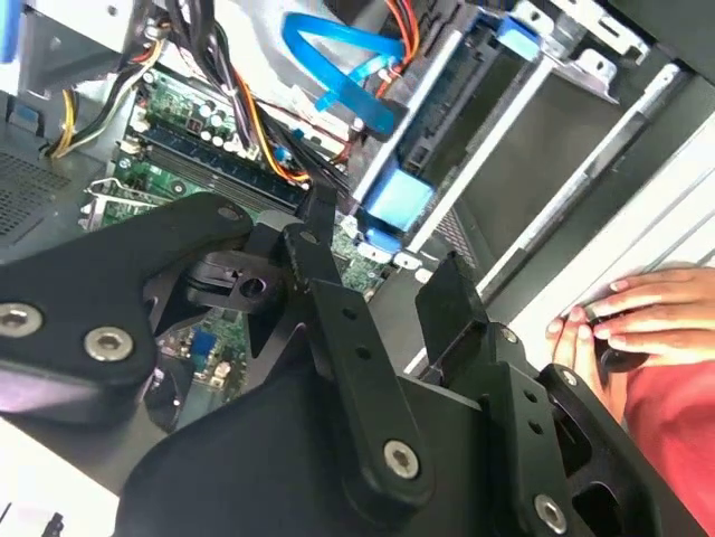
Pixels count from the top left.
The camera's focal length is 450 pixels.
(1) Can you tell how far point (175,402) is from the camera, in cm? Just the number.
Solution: 37.7
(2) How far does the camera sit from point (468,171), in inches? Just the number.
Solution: 8.4
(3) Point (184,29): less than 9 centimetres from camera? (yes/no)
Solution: no
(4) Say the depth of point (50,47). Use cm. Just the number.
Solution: 19.1
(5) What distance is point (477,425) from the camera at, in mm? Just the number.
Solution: 85
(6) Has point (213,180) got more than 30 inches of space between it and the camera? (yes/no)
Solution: no
